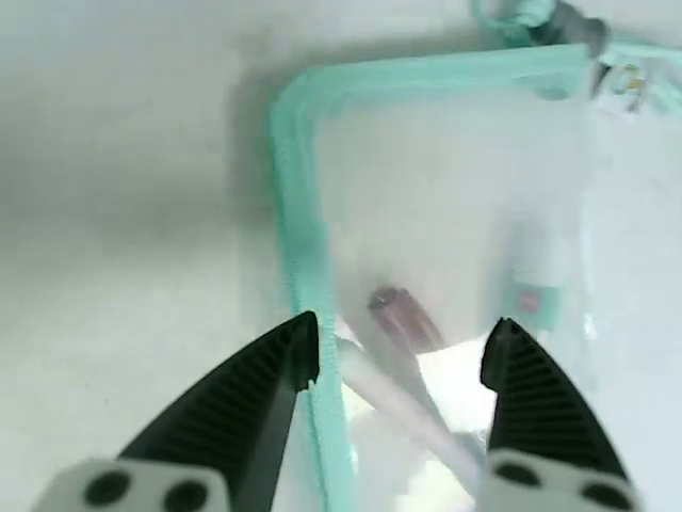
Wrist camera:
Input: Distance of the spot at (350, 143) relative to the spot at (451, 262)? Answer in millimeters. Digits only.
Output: 72
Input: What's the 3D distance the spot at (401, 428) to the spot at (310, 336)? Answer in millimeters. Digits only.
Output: 104
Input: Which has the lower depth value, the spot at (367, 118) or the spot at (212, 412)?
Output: spot at (212, 412)
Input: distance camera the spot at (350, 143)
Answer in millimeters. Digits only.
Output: 189
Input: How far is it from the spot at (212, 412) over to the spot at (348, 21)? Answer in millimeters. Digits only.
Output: 150
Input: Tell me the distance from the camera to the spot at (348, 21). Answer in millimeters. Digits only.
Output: 183
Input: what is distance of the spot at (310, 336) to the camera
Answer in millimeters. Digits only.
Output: 128
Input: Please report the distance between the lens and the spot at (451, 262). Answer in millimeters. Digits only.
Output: 217
